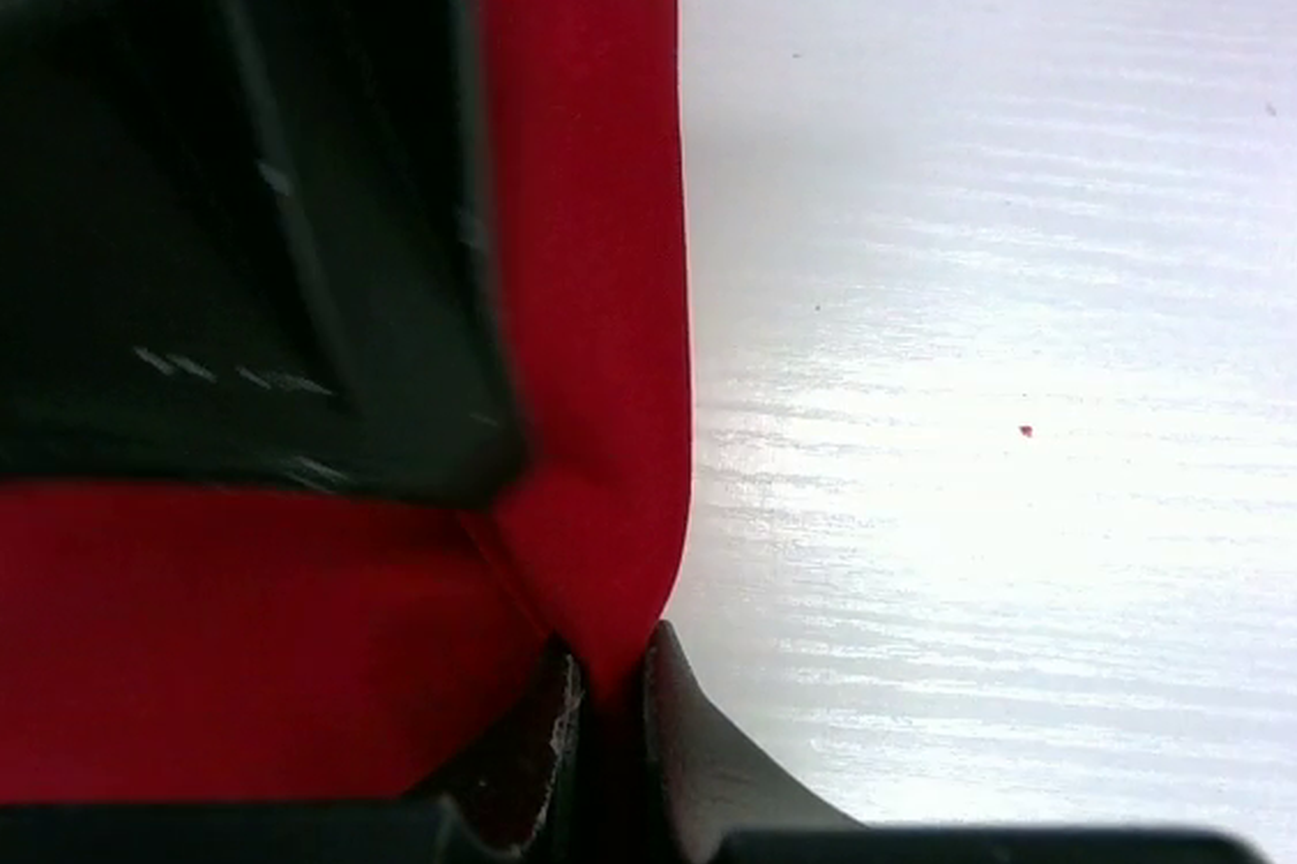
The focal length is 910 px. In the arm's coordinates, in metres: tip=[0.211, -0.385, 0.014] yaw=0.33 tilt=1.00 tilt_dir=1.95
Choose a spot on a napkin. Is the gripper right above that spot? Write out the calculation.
Napkin: at (220, 632)
Where the gripper would land: (612, 644)
Gap right in the picture ≈ -0.067 m
Gap up in the picture ≈ 0.002 m
Picture right, in the arm's axes = (cos(yaw), sin(yaw)) = (cos(0.33), sin(0.33)) = (0.946, 0.324)
Picture up, in the arm's axes = (-sin(yaw), cos(yaw)) = (-0.324, 0.946)
Move = gap right * picture right + gap up * picture up = -0.067 * (0.946, 0.324) + 0.002 * (-0.324, 0.946) = (-0.064, -0.020) m
Target = tip + move = (0.211, -0.385) + (-0.064, -0.020) = (0.147, -0.405) m
Distance to move = sqrt((-0.064)^2 + (-0.020)^2) = 0.067 m
Lined up (within 0.02 m)? 0.067 >= 0.02, so no
